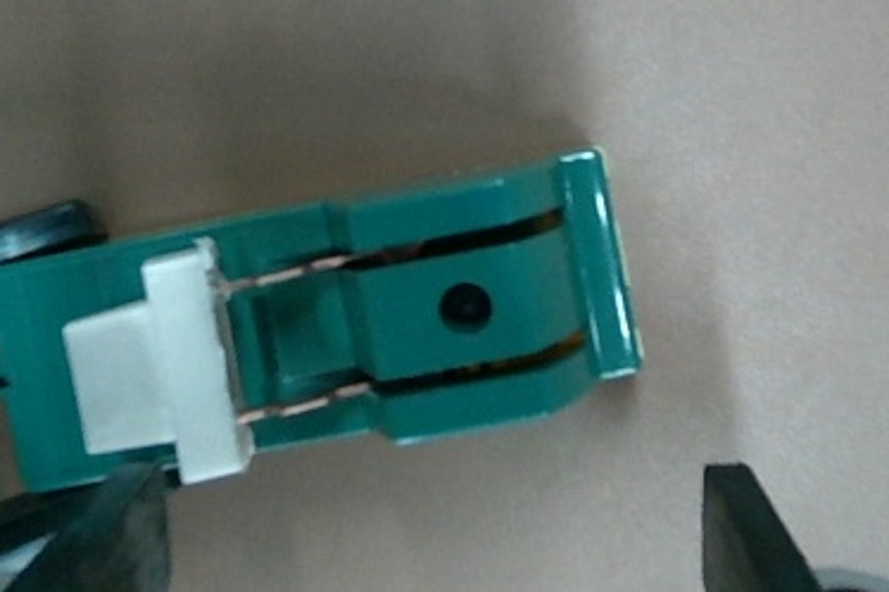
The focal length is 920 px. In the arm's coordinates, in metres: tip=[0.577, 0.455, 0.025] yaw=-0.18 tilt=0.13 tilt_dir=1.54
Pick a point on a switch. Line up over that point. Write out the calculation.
Switch: pixel (421, 329)
Spot straight below the gripper: (447, 439)
Error right in the picture ≈ -0.001 m
Error up in the picture ≈ 0.032 m
Picture right, in the arm's axes = (cos(yaw), sin(yaw)) = (cos(-0.18), sin(-0.18)) = (0.984, -0.179)
Picture up, in the arm's axes = (-sin(yaw), cos(yaw)) = (0.179, 0.984)
Move = error right * picture right + error up * picture up = -0.001 * (0.984, -0.179) + 0.032 * (0.179, 0.984) = (0.005, 0.032) m
New position = tip + move = (0.577, 0.455) + (0.005, 0.032) = (0.582, 0.487) m
Length of the move = sqrt(0.005^2 + 0.032^2) = 0.032 m
Lined up before the move (within 0.02 m)? 0.032 >= 0.02, so no
